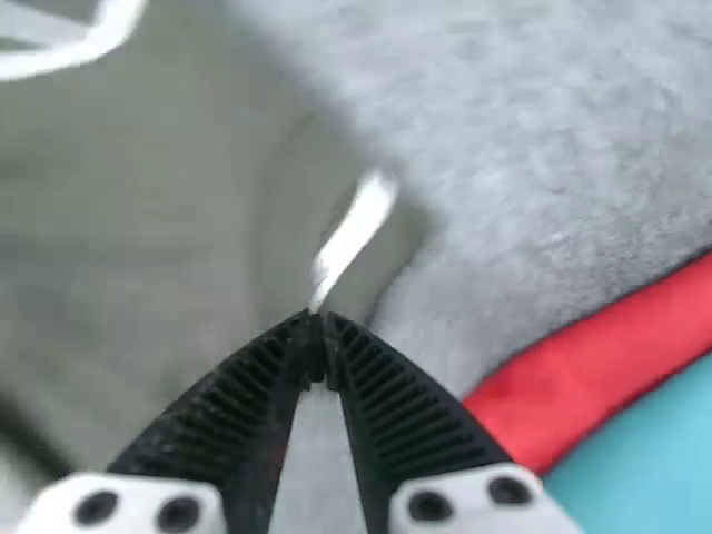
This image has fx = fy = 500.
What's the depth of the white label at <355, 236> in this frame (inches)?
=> About 6.4 inches.
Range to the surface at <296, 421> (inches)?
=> Roughly 7.6 inches.
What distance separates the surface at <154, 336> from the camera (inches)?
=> Its depth is about 6.7 inches.
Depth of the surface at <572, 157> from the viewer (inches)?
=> Approximately 6.2 inches.
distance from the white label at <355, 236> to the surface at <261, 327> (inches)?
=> They're about 1.7 inches apart.
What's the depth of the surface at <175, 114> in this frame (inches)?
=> 5.9 inches or so.
